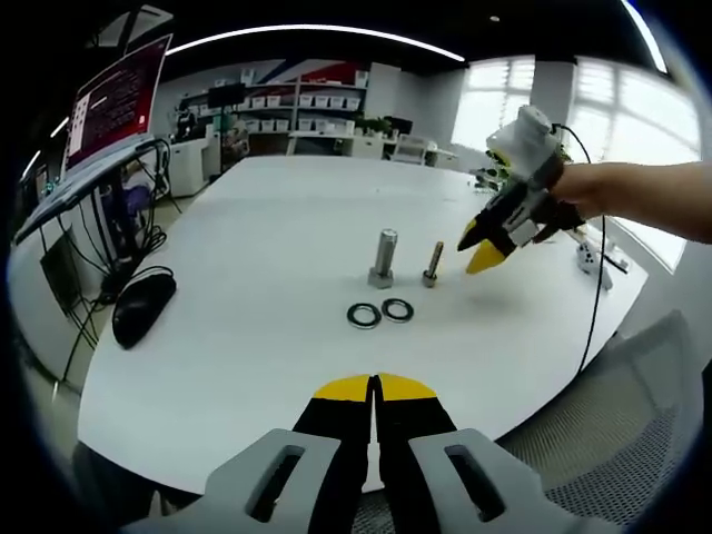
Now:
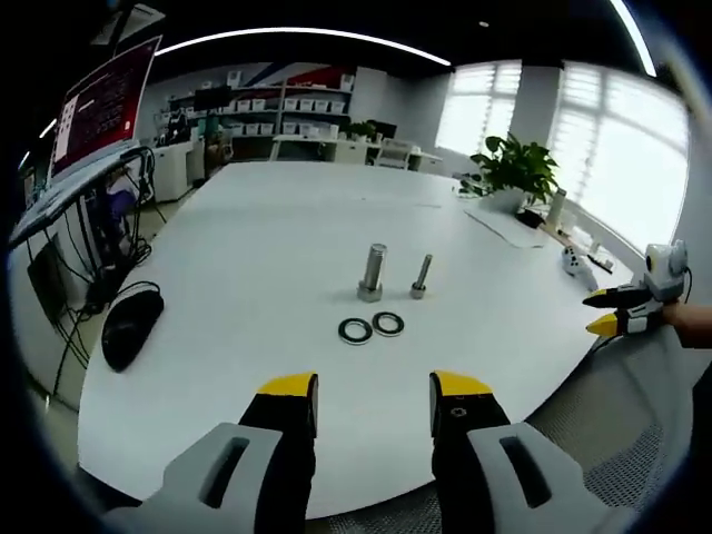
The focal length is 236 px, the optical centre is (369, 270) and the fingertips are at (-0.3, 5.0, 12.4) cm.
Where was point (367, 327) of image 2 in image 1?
[376, 313]
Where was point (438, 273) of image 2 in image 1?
[450, 263]
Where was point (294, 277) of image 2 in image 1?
[305, 264]
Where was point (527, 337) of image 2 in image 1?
[538, 331]
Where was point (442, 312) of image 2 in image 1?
[451, 301]
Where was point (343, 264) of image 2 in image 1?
[354, 253]
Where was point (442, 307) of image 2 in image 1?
[452, 297]
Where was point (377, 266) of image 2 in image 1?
[388, 252]
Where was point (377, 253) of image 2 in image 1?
[388, 238]
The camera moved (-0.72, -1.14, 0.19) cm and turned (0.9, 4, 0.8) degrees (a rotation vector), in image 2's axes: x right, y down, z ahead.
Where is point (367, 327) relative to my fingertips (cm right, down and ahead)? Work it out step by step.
Same point in image 1: (376, 313)
Lens distortion: too large to triangulate
Depth by eye ≈ 24.5 cm
Right of the camera ≈ -0.3 cm
Down from the camera ≈ 6.1 cm
From the fingertips = (right, down, depth) - fingertips = (-0.3, 6.1, 24.5) - (-0.3, 5.0, 12.4) = (0.0, 1.1, 12.1) cm
Would the fingertips close on that exact spot? no
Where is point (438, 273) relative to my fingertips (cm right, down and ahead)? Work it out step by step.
Same point in image 1: (450, 263)
Lens distortion: small
Corrected for the turn = (450, 263) rotated by (-0.9, -4, -0.8) degrees = (432, 266)
Parallax in y = 266 - 273 = -7 px, too small to triangulate
Depth by eye ≈ 36.2 cm
Right of the camera ≈ 10.9 cm
Down from the camera ≈ 0.5 cm
From the fingertips = (right, down, depth) - fingertips = (10.9, 0.5, 36.2) - (-0.3, 5.0, 12.4) = (11.2, -4.5, 23.8) cm
Would the fingertips close on that exact spot? no
